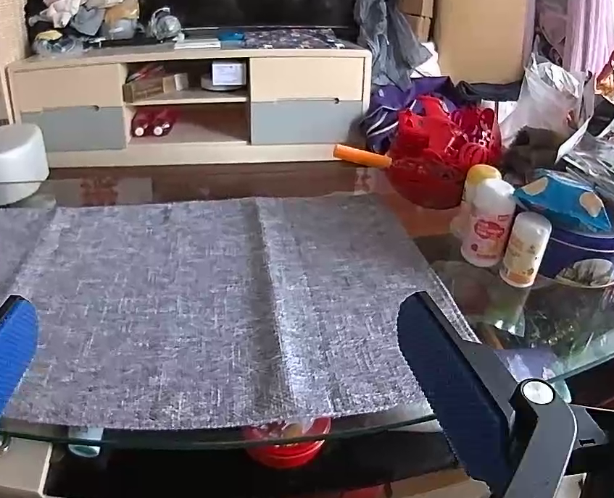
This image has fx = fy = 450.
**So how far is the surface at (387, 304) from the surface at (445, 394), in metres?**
Close to 0.407 m.

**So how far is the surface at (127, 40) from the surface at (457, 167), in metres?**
Close to 1.664 m.

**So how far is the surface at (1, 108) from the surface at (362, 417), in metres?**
Close to 1.793 m.

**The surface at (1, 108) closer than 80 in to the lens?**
Yes.

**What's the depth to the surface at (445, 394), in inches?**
Approximately 3.7 in.

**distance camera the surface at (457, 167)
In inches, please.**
Roughly 24.0 in from the viewpoint.

